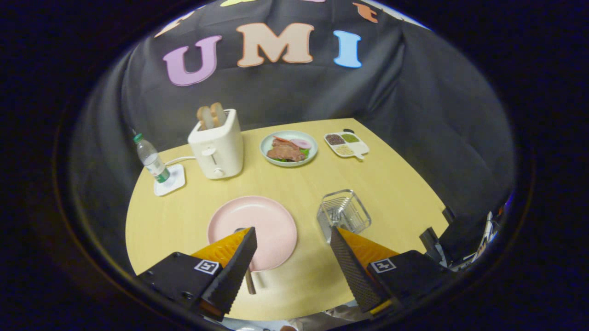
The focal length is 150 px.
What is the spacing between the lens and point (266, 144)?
0.537 meters

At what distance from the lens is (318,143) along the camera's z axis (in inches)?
23.18

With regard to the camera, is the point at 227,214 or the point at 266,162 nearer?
the point at 227,214

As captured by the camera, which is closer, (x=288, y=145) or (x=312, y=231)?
(x=312, y=231)

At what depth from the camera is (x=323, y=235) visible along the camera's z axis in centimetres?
31.2

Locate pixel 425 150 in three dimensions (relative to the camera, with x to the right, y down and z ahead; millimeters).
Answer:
(735, -144, 626)

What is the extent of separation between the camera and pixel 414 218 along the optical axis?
334mm

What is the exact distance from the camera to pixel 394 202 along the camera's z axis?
38.4cm

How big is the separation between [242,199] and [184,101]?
635mm

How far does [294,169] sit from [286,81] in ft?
1.679

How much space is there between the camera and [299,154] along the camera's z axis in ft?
1.508

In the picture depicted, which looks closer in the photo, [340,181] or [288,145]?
[340,181]

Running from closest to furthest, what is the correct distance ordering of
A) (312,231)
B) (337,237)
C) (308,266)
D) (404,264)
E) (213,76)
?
(404,264) → (337,237) → (308,266) → (312,231) → (213,76)

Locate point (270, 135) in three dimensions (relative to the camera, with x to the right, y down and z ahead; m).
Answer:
(-0.103, -0.161, 0.558)

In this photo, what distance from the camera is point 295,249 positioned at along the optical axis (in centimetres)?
28.5

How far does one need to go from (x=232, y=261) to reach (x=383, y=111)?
42.27 inches

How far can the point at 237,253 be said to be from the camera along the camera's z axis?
0.293 ft

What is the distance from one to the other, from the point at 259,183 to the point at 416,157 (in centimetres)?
89.1

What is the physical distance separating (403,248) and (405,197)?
200 mm

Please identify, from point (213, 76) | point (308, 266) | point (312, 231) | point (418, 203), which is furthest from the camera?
point (213, 76)

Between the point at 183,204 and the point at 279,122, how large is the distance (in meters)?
0.639

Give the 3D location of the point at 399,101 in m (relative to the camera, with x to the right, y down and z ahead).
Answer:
(0.641, -0.508, 0.690)

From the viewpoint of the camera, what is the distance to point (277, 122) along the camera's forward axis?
0.761 meters
